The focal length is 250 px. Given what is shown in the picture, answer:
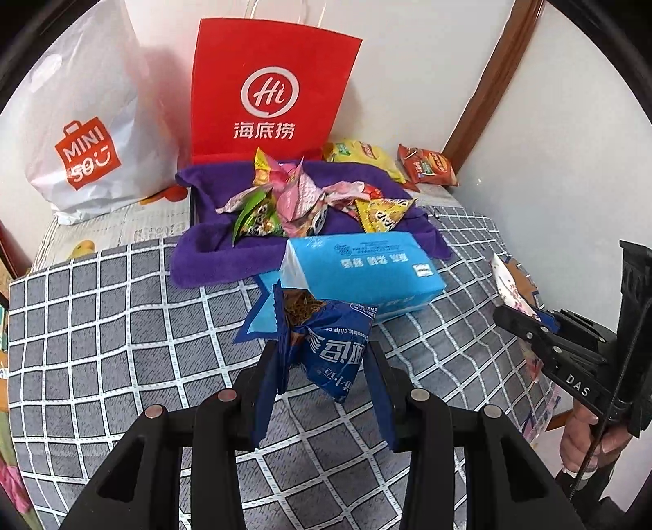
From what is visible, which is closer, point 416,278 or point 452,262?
point 416,278

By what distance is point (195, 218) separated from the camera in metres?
0.28

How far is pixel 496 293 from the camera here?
352 mm

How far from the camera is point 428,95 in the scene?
488 millimetres

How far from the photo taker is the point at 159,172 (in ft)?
0.98

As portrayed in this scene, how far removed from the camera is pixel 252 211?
264 millimetres

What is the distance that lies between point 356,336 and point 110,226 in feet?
1.18

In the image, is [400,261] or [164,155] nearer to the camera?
[400,261]

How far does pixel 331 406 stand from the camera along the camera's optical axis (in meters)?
0.19

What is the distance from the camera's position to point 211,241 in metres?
0.26

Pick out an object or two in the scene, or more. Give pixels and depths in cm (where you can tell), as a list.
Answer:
- red Haidilao paper bag (269, 89): 29.1 cm
- white Miniso plastic bag (89, 134)
- purple towel (212, 261): 22.2 cm
- grey checked bedspread (121, 326): 17.7 cm
- dark blue cookie packet (326, 350): 10.8 cm

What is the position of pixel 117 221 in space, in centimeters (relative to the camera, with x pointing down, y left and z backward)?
(-7.0, 29.9, -26.5)

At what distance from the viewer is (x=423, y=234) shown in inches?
13.40

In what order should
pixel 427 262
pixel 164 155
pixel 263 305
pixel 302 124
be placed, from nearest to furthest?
pixel 263 305, pixel 427 262, pixel 164 155, pixel 302 124

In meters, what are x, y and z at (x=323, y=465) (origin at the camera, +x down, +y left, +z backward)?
(0.156, 0.001, -0.150)

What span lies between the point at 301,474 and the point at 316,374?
0.11 metres

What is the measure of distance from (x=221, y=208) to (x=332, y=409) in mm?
277

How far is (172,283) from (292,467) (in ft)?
0.68
